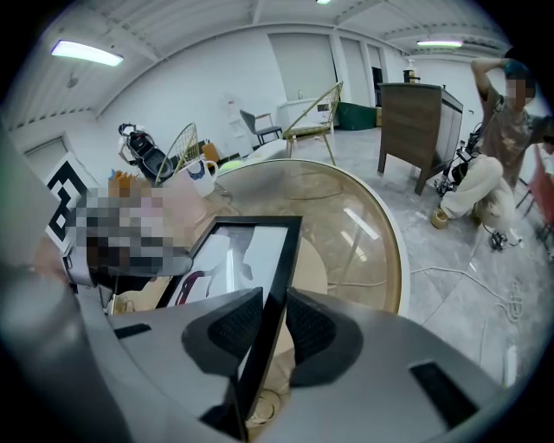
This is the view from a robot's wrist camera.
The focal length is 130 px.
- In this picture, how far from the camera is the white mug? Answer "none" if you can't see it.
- It's 11.7in away.
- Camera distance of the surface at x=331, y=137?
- About 85.5in.
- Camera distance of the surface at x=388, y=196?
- Its depth is about 29.4in.
